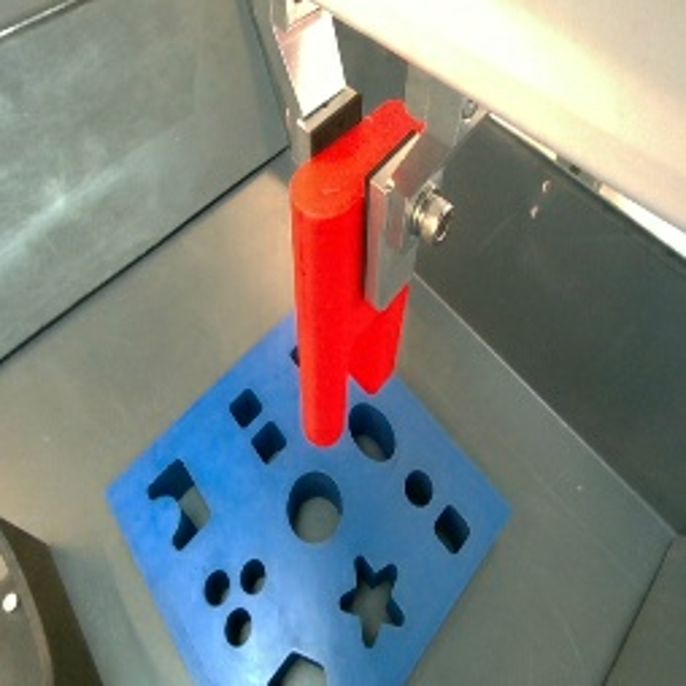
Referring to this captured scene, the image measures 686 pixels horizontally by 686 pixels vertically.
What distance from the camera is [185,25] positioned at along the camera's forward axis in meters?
0.43

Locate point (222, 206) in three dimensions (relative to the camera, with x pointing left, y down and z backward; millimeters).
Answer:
(153, -130, -532)

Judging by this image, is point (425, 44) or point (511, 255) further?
point (511, 255)

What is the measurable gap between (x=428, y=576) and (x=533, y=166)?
0.27 metres

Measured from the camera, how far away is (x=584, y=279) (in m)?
0.36

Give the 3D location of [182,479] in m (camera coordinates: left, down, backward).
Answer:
(0.138, 0.088, -0.360)

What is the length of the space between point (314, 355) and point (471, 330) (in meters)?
0.34

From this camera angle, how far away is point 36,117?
367 mm

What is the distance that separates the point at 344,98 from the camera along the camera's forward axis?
0.424 ft

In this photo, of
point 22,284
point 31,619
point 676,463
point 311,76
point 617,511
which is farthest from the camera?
point 22,284

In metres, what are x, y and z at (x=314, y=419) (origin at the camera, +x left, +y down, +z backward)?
(0.012, 0.024, -0.178)

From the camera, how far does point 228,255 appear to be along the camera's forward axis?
1.631ft

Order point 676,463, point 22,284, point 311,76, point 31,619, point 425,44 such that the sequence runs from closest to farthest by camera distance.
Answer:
point 425,44 → point 311,76 → point 31,619 → point 676,463 → point 22,284

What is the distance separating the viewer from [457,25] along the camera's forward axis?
0.07 metres

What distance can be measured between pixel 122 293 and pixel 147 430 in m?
0.14

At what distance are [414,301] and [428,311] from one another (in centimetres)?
1.8

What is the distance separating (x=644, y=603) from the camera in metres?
0.34

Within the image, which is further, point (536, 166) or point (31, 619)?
point (536, 166)

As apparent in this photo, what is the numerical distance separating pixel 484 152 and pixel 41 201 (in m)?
0.42

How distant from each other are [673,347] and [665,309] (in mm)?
24

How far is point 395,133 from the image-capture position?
13.2cm

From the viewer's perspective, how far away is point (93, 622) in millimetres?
333

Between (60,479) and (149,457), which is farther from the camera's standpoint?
(60,479)
